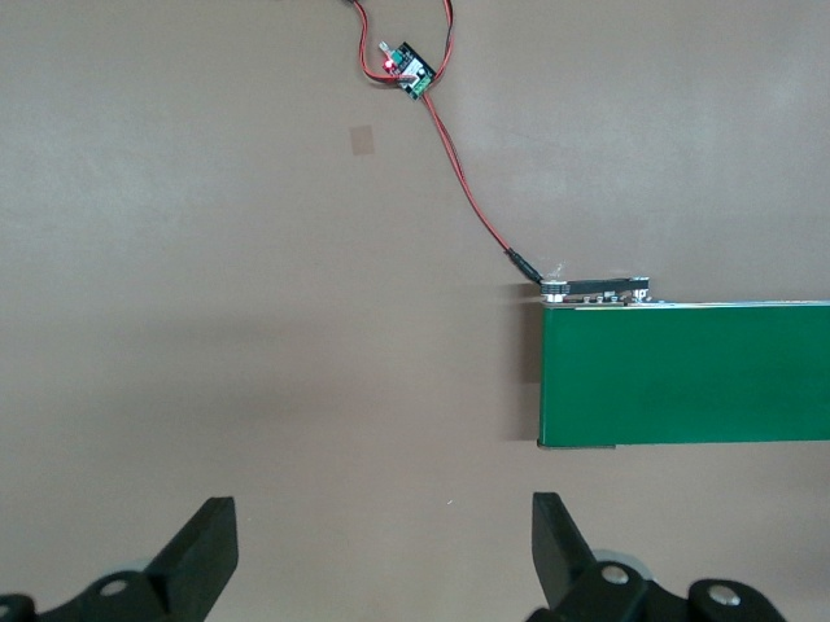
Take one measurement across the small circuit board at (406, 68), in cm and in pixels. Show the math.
Physical size ≈ 6.5 cm
Edge pixels: (381, 43), (425, 87)
Size in pixels = √((425 − 381)² + (87 − 43)²) = 62 px
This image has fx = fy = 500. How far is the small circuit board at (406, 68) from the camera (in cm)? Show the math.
Distance = focal length × physical size ÷ size in pixels = 500 × 6.5 ÷ 62 = 52.4 cm
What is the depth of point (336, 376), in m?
0.589
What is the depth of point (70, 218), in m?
0.554
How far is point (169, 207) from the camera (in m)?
0.554
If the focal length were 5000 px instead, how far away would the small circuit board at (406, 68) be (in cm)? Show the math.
Distance = focal length × physical size ÷ size in pixels = 5000 × 6.5 ÷ 62 = 524.2 cm
